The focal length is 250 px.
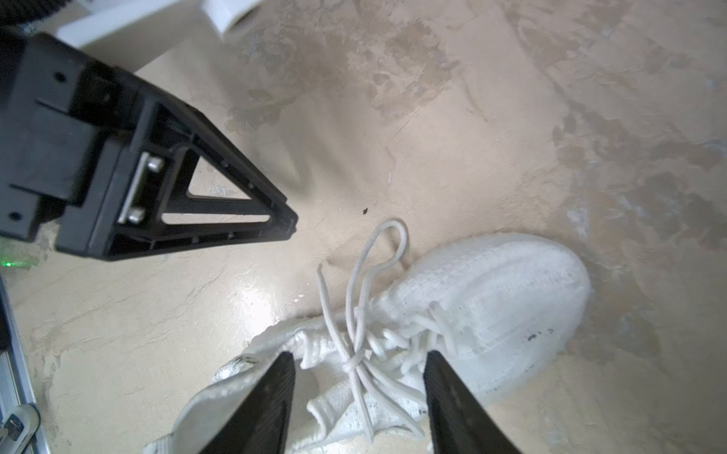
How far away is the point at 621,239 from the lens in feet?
0.582

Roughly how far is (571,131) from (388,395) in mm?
219

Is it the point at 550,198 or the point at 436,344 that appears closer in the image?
the point at 436,344

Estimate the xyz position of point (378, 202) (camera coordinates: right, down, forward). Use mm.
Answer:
(16, -16, 213)

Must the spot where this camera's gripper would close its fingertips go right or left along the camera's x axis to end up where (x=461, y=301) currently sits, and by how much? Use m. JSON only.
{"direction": "right", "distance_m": 0.063}

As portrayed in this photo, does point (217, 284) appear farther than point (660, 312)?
Yes

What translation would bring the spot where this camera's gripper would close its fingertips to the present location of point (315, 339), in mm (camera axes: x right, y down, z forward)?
(-23, 10, 49)

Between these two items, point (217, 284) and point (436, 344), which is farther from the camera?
point (217, 284)

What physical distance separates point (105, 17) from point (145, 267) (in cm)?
20.9

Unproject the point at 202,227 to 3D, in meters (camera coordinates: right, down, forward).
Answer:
(-0.075, 0.002, 0.122)

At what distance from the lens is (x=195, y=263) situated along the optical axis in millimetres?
233

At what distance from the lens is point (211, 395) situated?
0.394 feet

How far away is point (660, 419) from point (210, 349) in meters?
0.317

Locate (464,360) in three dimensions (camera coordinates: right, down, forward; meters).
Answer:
(0.062, 0.076, 0.152)

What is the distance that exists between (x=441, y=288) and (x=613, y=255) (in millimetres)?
129

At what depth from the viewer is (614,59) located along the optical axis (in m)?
0.199

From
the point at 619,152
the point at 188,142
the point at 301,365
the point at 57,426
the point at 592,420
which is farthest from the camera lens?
the point at 57,426

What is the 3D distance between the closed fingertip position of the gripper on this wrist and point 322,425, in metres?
0.057

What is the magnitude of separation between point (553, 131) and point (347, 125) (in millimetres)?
165

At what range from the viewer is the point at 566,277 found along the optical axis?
152mm

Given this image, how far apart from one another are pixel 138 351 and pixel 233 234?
7.71 inches

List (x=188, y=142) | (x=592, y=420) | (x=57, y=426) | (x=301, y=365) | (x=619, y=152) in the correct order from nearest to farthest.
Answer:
1. (x=188, y=142)
2. (x=301, y=365)
3. (x=592, y=420)
4. (x=619, y=152)
5. (x=57, y=426)

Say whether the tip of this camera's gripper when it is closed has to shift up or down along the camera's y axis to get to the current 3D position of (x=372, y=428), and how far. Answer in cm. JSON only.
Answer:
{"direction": "down", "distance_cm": 5.9}

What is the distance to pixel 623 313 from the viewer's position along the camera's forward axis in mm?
170

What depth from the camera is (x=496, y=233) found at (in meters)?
0.177

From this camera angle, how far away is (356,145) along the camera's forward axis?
22.6cm

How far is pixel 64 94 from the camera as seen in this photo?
3.33 inches
